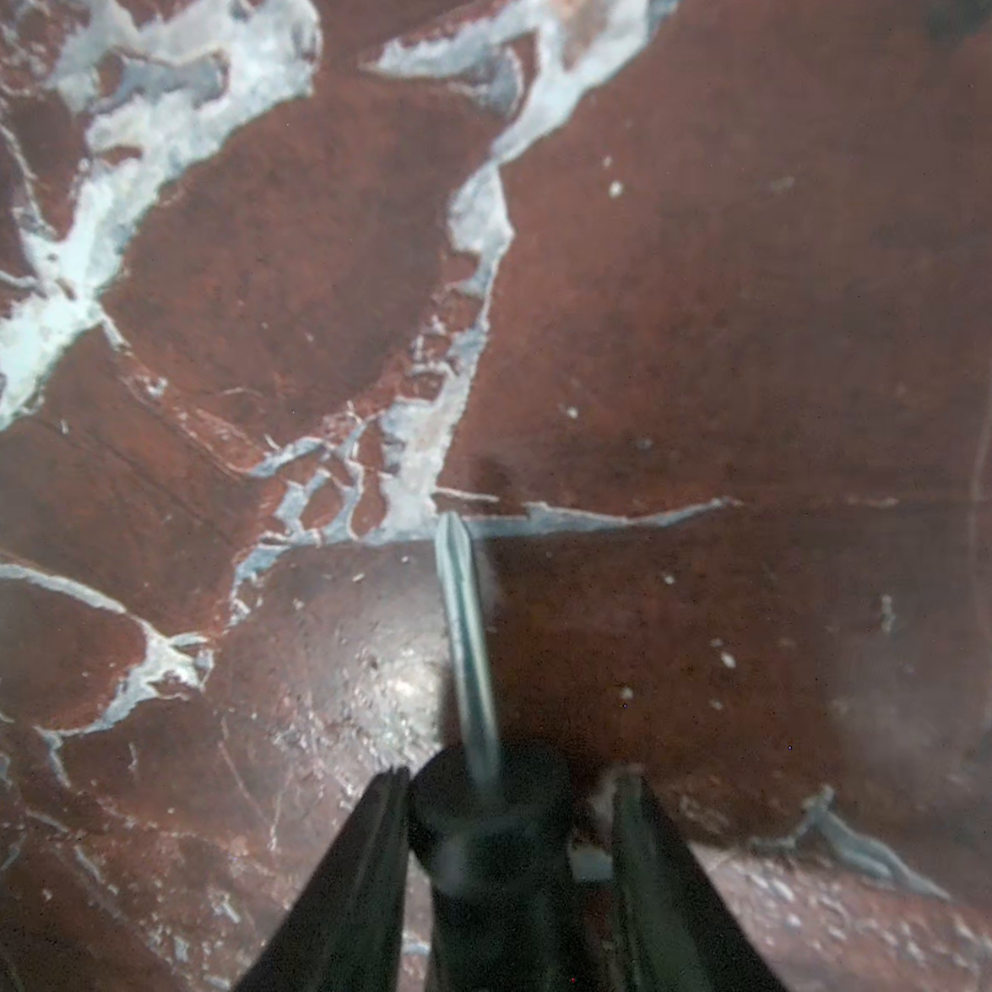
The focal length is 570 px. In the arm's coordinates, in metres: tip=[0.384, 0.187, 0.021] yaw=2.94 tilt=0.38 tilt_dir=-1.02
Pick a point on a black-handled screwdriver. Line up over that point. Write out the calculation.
Black-handled screwdriver: pixel (469, 647)
Going straight down, the gripper lands at: (508, 803)
Gap right in the image ≈ -0.005 m
Gap up in the image ≈ 0.028 m
Image right, in the arm's axes = (cos(yaw), sin(yaw)) = (cos(2.94), sin(2.94)) = (-0.980, 0.200)
Image up, in the arm's axes = (-sin(yaw), cos(yaw)) = (-0.200, -0.980)
Move = gap right × image right + gap up × image up = -0.005 × (-0.980, 0.200) + 0.028 × (-0.200, -0.980) = (-0.001, -0.028) m
New position = tip + move = (0.384, 0.187) + (-0.001, -0.028) = (0.383, 0.159) m
Length of the move = √((-0.001)² + (-0.028)²) = 0.028 m
Lined up before the move (within 0.02 m)? 0.028 ≥ 0.02, so no
